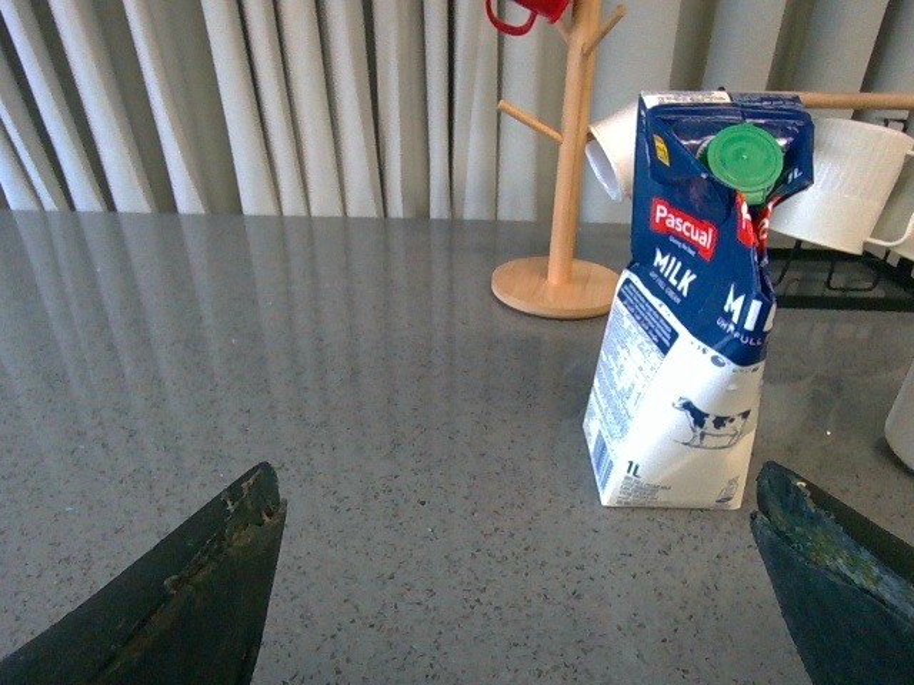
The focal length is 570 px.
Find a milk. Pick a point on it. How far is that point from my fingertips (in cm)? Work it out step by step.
Where the fingertips would meet: at (506, 471), depth ≈ 10.2 cm
Milk: at (693, 301), depth ≈ 24.5 cm
Forward = object depth − fingertip depth = 24.5 − 10.2 = 14.3 cm
Right of the fingertips ≈ 9.3 cm
Down from the fingertips ≈ -4.3 cm
Total distance = √(forward² + right² + down²) = √(14.3² + 9.3² + (-4.3)²) = 17.6 cm
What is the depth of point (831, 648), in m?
0.081
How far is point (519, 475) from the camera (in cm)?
32.0
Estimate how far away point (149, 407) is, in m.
0.371
